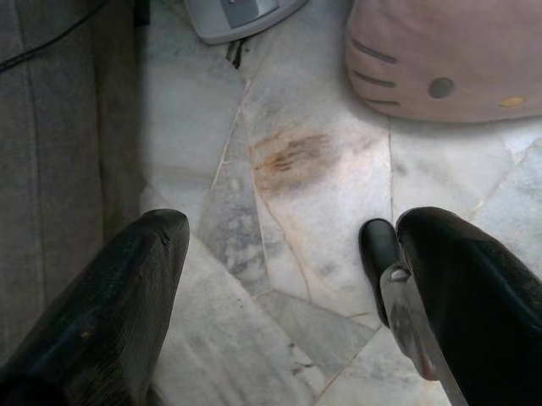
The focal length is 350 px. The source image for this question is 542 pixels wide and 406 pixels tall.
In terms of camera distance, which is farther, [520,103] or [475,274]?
[520,103]

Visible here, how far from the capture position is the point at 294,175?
0.639 m

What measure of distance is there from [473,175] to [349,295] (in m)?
0.301

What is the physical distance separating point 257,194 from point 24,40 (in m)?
0.407

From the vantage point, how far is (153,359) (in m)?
0.078

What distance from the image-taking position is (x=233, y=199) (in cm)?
65.9

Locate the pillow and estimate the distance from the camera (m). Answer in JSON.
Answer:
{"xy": [449, 60], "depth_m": 0.424}

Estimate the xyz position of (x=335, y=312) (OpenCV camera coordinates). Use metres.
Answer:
(0.113, 0.207, 0.612)

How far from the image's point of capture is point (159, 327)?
3.13 inches

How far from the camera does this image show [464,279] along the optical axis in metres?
0.070

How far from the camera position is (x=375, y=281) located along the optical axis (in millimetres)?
558

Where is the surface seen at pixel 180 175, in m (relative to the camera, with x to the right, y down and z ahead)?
(-0.186, -0.047, 0.682)

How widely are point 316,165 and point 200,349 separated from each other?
423 millimetres

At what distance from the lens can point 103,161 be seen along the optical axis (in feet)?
1.560

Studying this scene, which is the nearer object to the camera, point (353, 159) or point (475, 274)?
point (475, 274)

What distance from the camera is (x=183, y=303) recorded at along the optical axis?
66.7 cm

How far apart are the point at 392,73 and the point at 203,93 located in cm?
37.0

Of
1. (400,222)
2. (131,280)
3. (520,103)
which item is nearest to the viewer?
(131,280)
